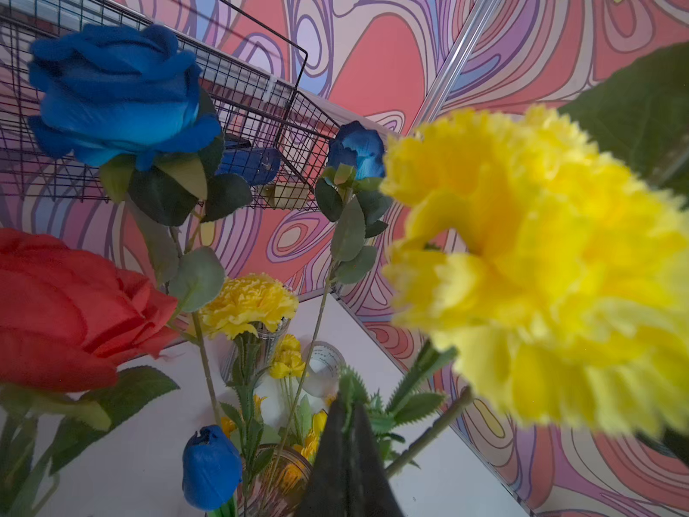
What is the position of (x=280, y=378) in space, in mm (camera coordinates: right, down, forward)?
(-124, 217, 565)

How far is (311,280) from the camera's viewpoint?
0.820m

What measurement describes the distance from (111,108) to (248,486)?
0.260 m

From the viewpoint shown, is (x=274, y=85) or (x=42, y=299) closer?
(x=42, y=299)

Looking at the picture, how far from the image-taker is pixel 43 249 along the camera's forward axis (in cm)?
11.0

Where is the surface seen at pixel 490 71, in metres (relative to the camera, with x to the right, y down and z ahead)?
(0.320, -0.384, 0.629)

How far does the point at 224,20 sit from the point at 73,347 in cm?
38.5

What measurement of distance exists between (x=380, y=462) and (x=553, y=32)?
2.540 feet

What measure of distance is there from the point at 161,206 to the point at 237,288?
0.076 metres

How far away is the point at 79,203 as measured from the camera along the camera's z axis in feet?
1.123

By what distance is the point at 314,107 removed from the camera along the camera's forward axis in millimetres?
451

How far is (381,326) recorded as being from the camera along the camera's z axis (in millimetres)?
871

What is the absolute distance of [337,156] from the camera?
0.874 ft

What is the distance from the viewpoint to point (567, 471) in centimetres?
61.6

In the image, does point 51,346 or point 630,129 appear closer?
point 630,129

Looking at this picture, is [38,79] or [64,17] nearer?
[38,79]

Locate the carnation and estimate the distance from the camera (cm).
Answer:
(554,277), 5.4 cm

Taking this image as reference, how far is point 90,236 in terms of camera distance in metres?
0.370
